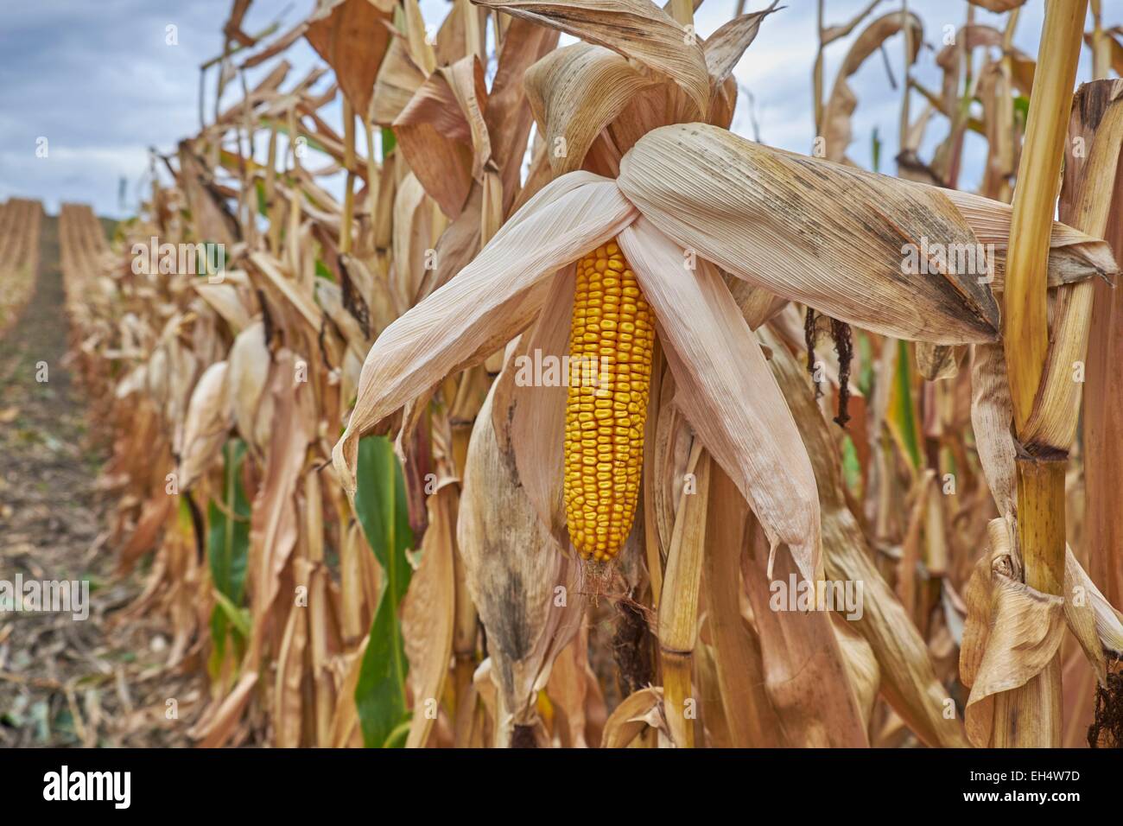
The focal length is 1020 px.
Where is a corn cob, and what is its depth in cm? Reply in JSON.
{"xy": [606, 403], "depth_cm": 55.5}
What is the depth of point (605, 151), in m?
0.623
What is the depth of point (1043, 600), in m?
0.529
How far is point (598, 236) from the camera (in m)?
0.561
